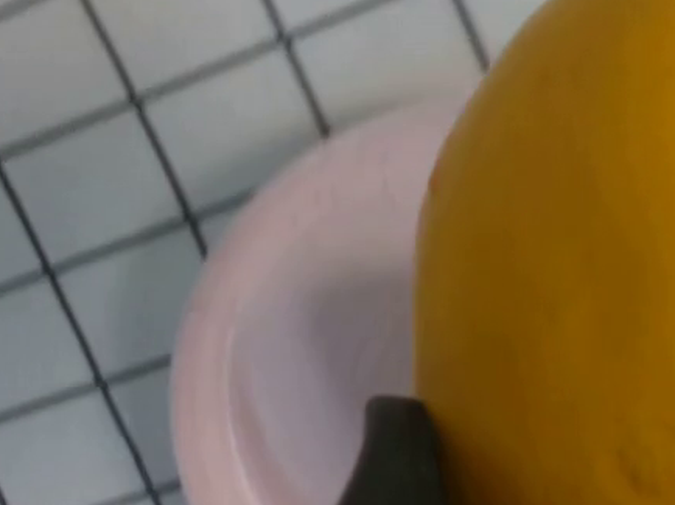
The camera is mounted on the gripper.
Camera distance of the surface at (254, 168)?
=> Around 27.2 cm.
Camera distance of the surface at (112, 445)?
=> Around 28.9 cm.
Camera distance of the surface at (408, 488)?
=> Around 9.0 cm.
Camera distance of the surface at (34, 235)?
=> Around 28.6 cm.
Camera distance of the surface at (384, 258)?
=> Around 26.5 cm.
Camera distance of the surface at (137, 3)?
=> Around 27.3 cm.
